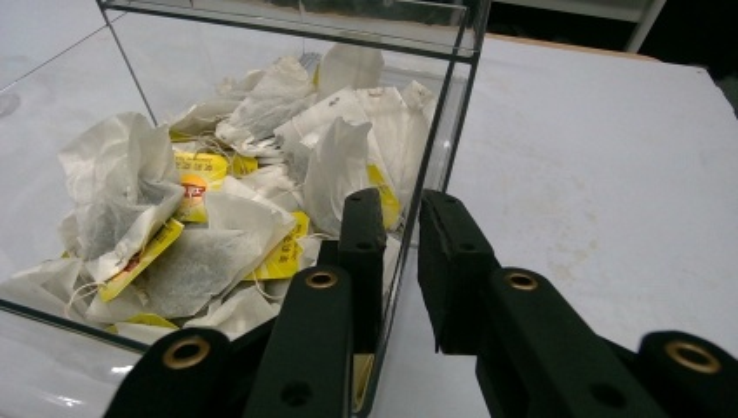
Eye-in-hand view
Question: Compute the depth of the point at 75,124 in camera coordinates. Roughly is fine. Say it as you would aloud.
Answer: eleven inches

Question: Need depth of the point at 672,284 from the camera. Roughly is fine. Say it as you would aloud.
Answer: eight inches

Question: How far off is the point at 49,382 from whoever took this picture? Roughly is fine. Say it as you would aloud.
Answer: six inches

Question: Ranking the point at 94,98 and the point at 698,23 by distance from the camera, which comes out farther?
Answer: the point at 698,23

